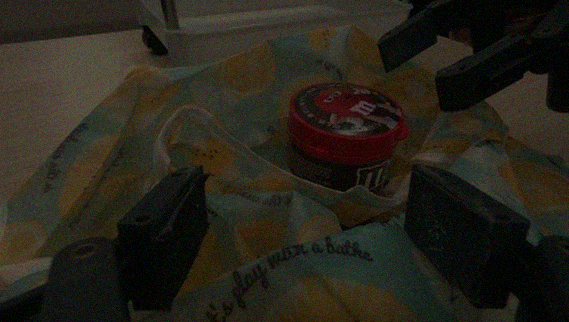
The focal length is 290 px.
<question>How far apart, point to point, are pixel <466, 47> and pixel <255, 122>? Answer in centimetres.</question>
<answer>51.6 cm</answer>
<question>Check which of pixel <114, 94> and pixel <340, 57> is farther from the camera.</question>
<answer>Pixel <340, 57></answer>
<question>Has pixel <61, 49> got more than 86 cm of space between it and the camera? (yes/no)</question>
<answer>No</answer>
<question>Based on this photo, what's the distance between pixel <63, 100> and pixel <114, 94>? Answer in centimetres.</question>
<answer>22.5 cm</answer>
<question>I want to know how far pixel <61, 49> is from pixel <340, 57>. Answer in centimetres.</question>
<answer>42.0 cm</answer>
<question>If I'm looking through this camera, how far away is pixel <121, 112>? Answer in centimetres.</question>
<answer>13.5 cm</answer>
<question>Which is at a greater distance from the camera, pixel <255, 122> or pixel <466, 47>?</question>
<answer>Pixel <466, 47></answer>
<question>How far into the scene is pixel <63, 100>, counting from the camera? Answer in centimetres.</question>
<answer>29.8 cm</answer>
